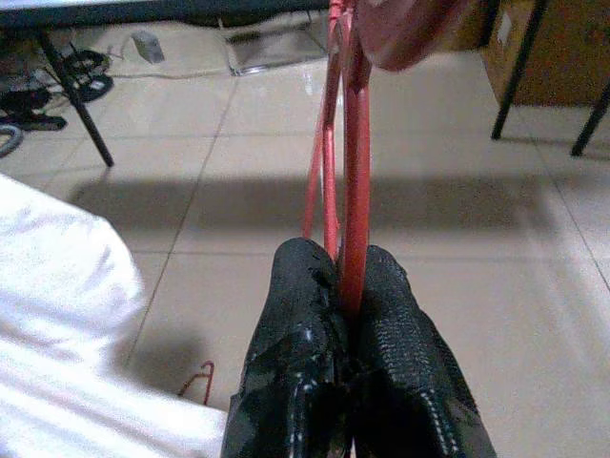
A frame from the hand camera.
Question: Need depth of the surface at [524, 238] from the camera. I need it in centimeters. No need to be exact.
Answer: Around 100 cm.

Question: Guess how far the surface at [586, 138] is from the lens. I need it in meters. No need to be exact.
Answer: Around 1.12 m.

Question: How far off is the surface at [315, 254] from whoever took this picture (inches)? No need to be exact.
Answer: Around 3 in.

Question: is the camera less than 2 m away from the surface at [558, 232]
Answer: Yes.

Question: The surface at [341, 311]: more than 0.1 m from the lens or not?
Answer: No.

